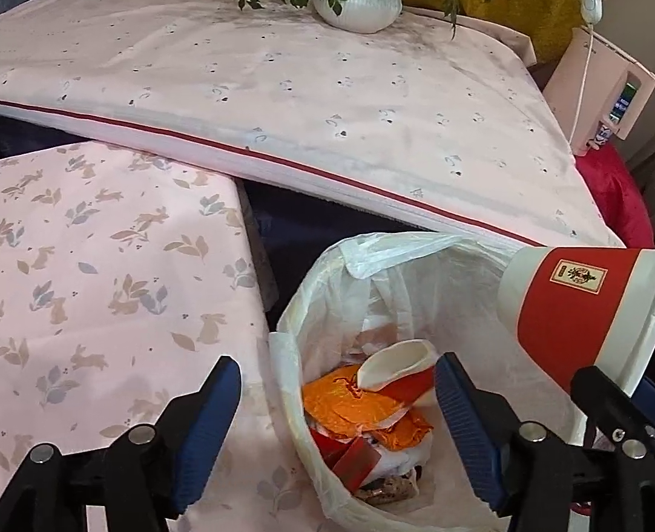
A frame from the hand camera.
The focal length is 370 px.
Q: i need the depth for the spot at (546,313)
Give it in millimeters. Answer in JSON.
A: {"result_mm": 153}
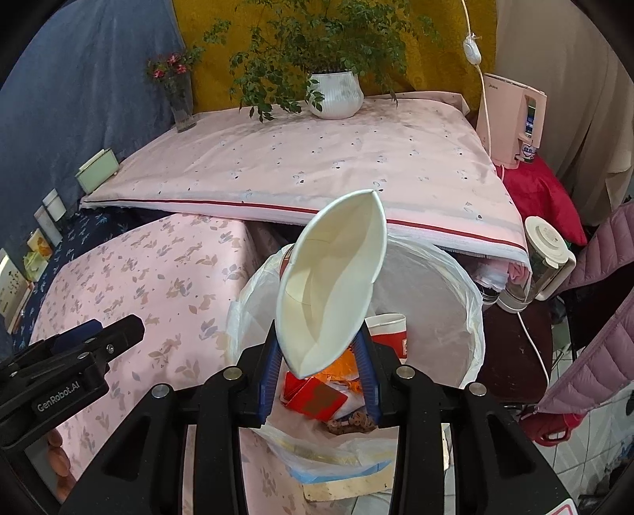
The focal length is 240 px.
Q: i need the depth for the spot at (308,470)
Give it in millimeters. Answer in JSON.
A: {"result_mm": 164}
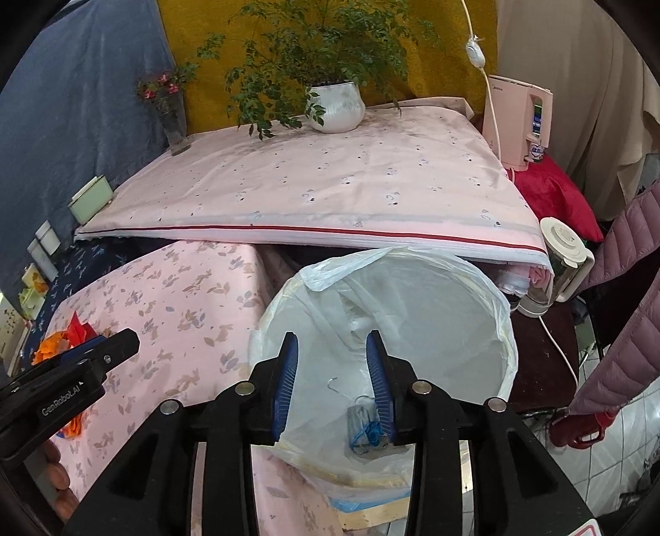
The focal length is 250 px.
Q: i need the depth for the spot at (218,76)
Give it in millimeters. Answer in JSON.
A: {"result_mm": 715}
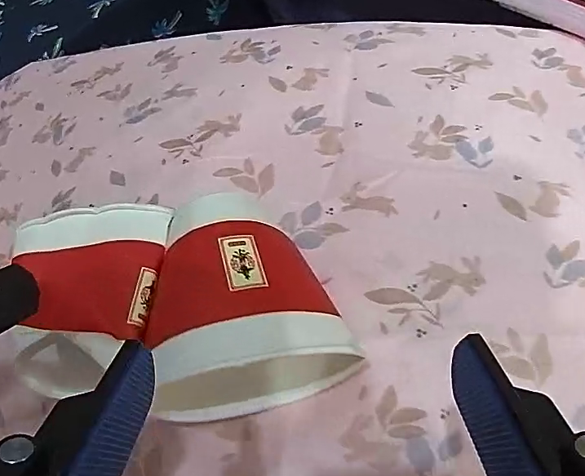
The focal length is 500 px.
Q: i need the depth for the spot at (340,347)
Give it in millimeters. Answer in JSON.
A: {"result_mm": 178}
